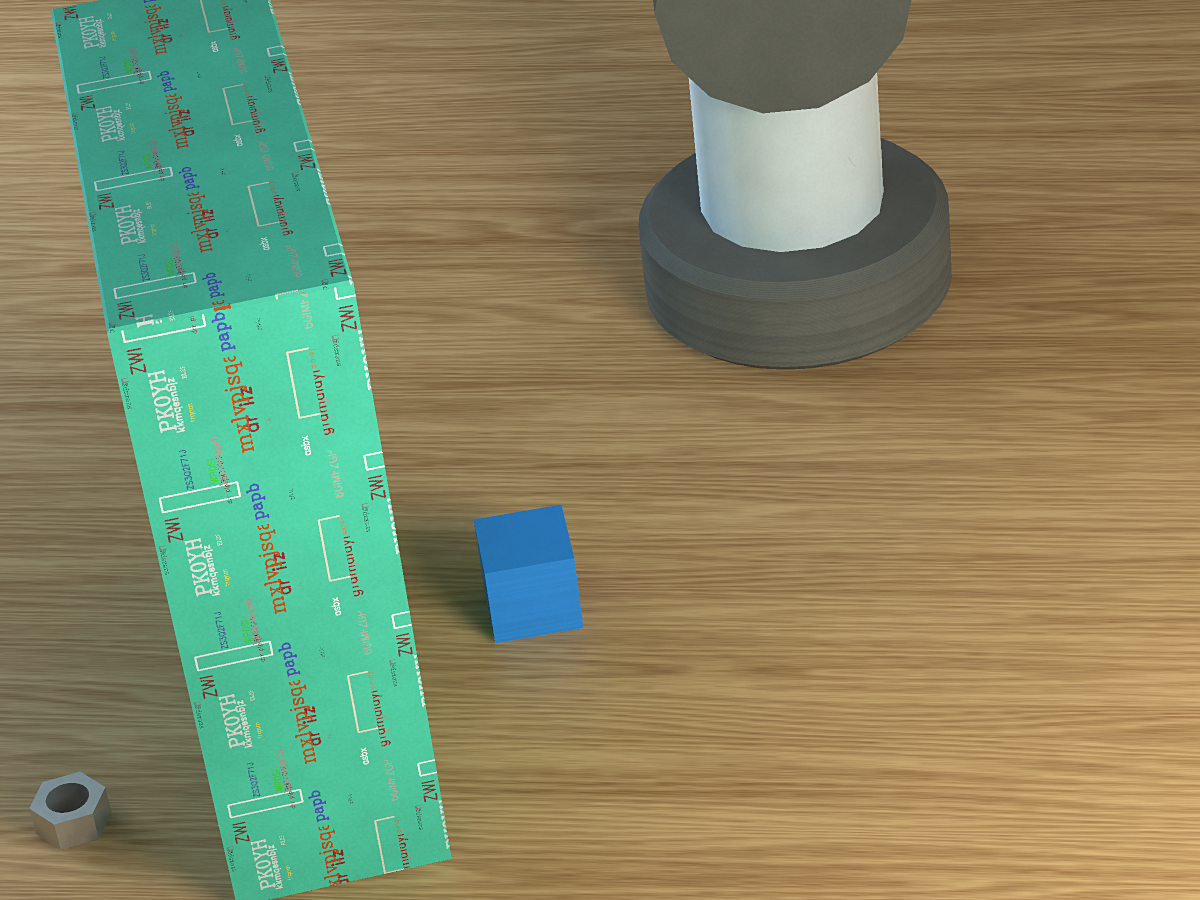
* **far object point (x=203, y=796) vs the box @ (x=253, y=439):** point (x=203, y=796)
* **camera proximity point (x=293, y=787) vs point (x=391, y=482):** point (x=293, y=787)
* **the nut @ (x=66, y=800) distance from lens:** 94.7cm
* **the cube @ (x=528, y=573) distance from viewpoint:** 97.8cm
